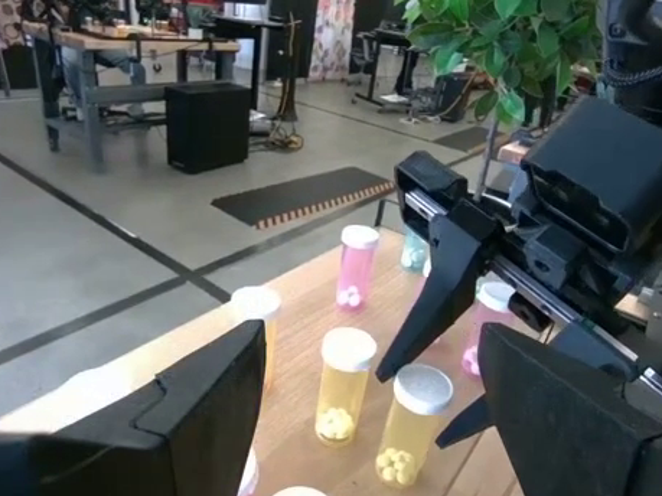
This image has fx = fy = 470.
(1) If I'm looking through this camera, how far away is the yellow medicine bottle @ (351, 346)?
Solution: Around 22.7cm
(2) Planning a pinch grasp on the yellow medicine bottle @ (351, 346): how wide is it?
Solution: Around 2.2cm
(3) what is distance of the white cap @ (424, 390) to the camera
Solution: Around 20.9cm
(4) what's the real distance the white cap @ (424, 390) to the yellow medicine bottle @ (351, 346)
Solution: Around 4.1cm
